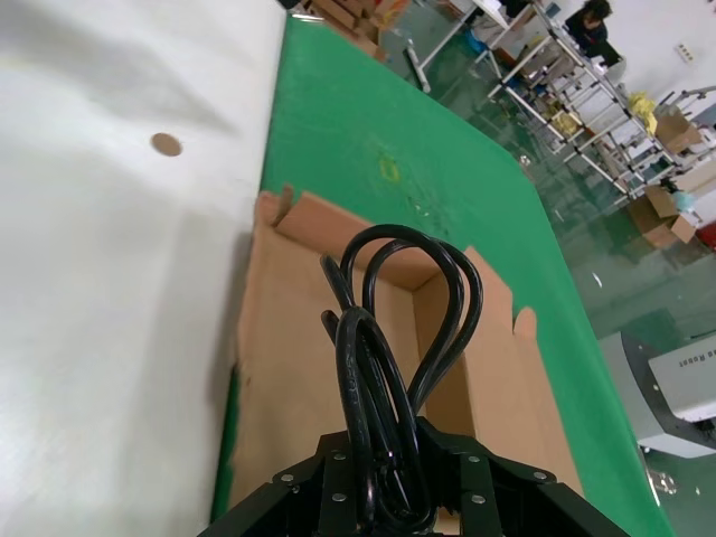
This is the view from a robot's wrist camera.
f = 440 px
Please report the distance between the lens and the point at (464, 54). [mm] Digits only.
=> 4443
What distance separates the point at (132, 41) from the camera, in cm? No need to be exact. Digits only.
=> 43
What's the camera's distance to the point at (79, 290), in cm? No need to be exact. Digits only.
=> 28
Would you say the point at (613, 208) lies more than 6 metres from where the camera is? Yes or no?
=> no
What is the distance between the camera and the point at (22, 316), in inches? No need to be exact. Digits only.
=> 10
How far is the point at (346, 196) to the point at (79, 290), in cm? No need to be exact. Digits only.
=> 30
